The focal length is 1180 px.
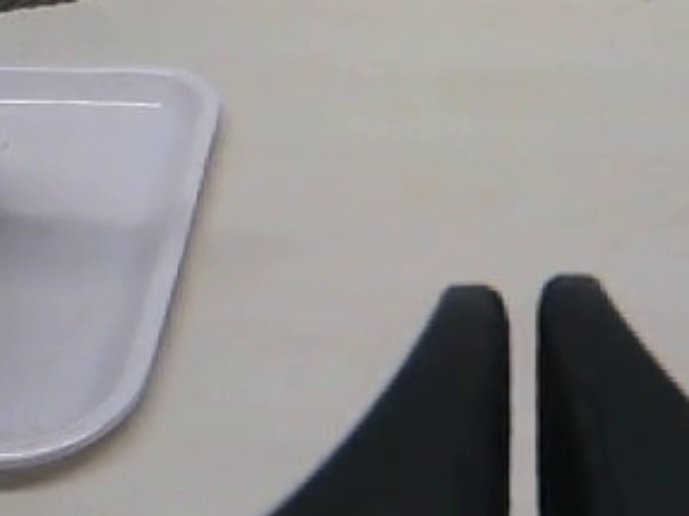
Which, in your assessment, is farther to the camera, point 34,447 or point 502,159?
point 502,159

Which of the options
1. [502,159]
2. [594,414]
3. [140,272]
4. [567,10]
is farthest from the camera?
[567,10]

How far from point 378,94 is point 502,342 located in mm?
391

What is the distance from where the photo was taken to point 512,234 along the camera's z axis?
417mm

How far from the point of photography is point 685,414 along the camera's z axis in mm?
89

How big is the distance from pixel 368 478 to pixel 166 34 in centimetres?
46.3

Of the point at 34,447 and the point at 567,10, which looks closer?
the point at 34,447

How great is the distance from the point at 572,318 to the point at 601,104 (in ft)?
1.264

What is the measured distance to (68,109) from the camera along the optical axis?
480 millimetres

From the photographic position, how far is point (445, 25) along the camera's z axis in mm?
526

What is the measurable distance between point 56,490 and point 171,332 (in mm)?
63

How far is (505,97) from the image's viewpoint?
0.482m

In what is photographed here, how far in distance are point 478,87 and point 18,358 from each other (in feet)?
0.694

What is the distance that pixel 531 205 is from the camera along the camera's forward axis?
0.429 meters

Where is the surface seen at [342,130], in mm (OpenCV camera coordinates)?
(-1, -50, 466)

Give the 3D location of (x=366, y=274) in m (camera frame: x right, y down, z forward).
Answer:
(0.007, 0.006, 0.404)

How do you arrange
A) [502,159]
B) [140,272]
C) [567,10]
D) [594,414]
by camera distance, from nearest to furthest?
[594,414]
[140,272]
[502,159]
[567,10]

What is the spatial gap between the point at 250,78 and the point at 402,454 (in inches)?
16.66

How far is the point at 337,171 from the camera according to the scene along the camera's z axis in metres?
0.446

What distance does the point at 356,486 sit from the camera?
81mm

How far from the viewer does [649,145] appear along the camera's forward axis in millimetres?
454

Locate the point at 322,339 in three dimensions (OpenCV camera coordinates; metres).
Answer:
(-0.006, 0.025, 0.382)

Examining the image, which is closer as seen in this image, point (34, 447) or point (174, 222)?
point (34, 447)
